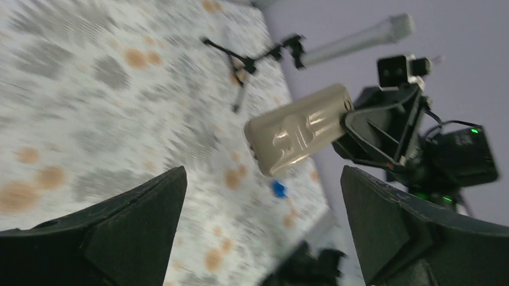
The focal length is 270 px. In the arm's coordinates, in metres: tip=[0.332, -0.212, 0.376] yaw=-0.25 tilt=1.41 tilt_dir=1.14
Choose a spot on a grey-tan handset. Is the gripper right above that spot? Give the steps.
Grey-tan handset: pixel (288, 134)
Spot straight below the gripper: (72, 228)
Error right in the image ≈ 0.053 m
Error up in the image ≈ 0.051 m
Image right, in the arm's axes = (cos(yaw), sin(yaw)) = (cos(-0.25), sin(-0.25)) = (0.969, -0.247)
Image up, in the arm's axes = (-sin(yaw), cos(yaw)) = (0.247, 0.969)
Move = error right × image right + error up × image up = 0.053 × (0.969, -0.247) + 0.051 × (0.247, 0.969) = (0.064, 0.036) m
Target = tip + move = (0.332, -0.212) + (0.064, 0.036) = (0.396, -0.176) m
Length of the move = √(0.064² + 0.036²) = 0.073 m
Lined up (within 0.02 m)? 0.073 ≥ 0.02, so no
